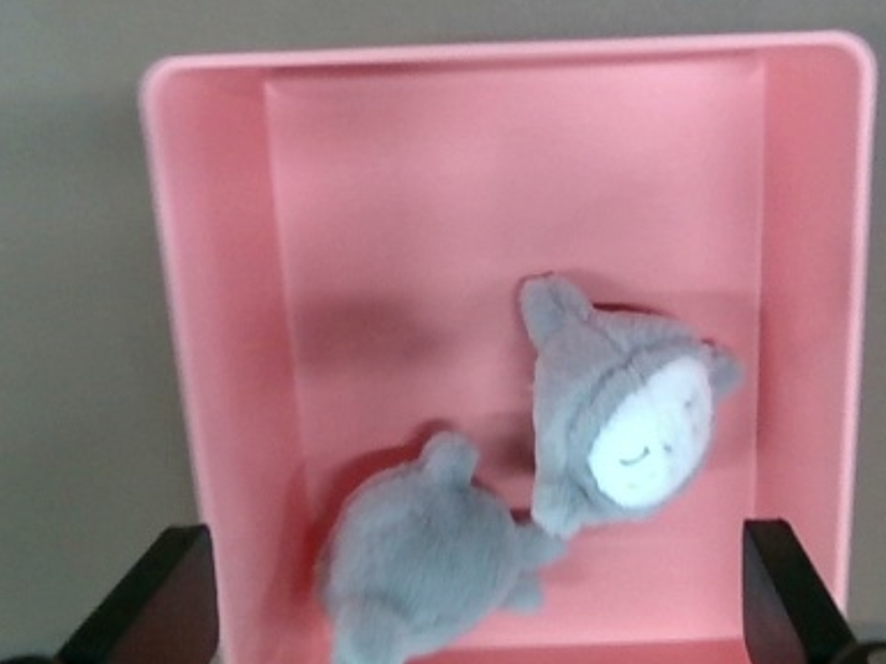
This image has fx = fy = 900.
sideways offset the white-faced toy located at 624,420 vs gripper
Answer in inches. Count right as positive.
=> 2
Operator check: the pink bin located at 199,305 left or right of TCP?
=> left
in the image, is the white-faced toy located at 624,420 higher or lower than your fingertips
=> higher
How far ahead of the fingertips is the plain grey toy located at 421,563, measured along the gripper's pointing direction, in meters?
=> 0.19
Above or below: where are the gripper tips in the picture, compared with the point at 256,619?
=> above
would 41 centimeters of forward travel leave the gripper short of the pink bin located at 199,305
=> no
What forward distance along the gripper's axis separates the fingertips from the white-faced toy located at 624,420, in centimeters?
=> 18
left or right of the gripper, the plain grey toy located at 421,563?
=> left
